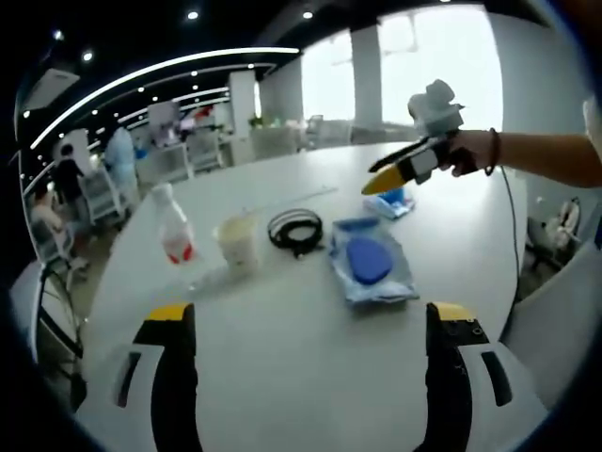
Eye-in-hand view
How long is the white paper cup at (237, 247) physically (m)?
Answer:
0.097 m
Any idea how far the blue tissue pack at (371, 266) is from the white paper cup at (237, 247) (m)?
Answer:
0.207 m
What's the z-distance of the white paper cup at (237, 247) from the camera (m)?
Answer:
0.276 m
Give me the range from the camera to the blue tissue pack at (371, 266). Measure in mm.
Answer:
302 mm
